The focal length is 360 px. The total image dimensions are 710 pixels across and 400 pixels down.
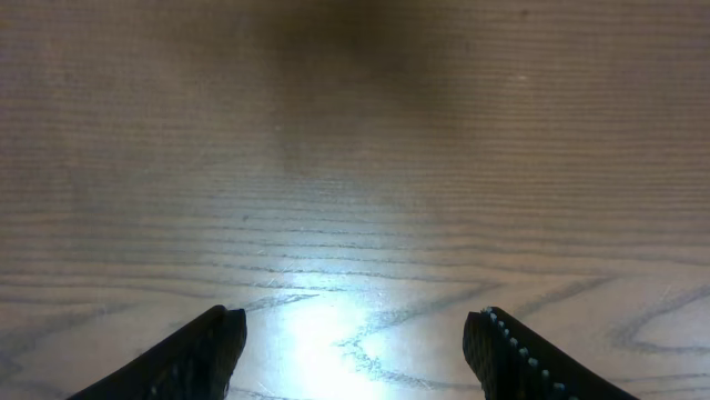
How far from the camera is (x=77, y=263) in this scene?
0.197 m

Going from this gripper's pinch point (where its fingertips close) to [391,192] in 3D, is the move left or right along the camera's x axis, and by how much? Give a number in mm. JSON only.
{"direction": "right", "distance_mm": 20}

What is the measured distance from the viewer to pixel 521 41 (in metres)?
0.206

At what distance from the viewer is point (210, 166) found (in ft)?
0.645

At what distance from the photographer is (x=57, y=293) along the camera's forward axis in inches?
7.79

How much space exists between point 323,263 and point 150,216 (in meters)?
0.100

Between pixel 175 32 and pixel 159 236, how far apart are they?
0.355 ft

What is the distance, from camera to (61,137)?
185 millimetres

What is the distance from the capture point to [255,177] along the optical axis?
0.658 ft

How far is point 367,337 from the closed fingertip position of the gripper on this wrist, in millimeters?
140

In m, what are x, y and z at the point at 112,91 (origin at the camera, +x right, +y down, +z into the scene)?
(-0.127, -0.056, 0.184)

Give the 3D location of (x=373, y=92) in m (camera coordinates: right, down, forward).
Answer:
(0.009, -0.060, 0.201)

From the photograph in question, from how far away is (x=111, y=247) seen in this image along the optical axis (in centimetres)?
19.7

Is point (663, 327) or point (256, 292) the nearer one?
point (256, 292)

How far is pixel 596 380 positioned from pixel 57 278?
24.7 cm

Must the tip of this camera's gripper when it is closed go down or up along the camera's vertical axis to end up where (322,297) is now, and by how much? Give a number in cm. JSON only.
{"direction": "down", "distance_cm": 2.4}

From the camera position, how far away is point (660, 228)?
0.239 metres

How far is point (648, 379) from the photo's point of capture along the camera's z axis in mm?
258

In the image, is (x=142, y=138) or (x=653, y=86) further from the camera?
(x=653, y=86)

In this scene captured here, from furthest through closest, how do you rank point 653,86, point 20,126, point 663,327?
point 663,327 > point 653,86 > point 20,126

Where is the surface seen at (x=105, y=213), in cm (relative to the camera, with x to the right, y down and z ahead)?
(-13.7, 0.7, 19.4)

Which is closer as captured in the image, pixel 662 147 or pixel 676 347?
pixel 662 147

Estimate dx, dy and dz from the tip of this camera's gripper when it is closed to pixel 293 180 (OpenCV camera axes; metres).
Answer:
(-0.035, -0.045, 0.108)

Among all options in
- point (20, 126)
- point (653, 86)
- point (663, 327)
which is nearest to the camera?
point (20, 126)

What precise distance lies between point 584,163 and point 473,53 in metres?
0.099

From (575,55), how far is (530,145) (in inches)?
2.28

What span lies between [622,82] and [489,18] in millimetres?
94
